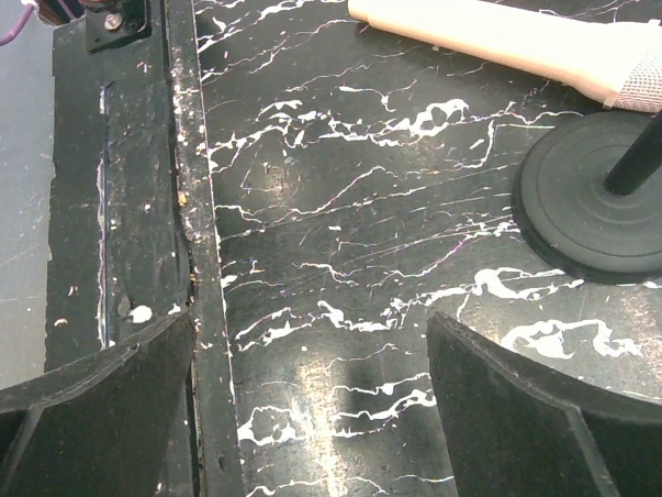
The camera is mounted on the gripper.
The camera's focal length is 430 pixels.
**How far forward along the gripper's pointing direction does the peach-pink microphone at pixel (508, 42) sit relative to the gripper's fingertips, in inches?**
~8.5 in

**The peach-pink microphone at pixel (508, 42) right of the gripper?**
Yep

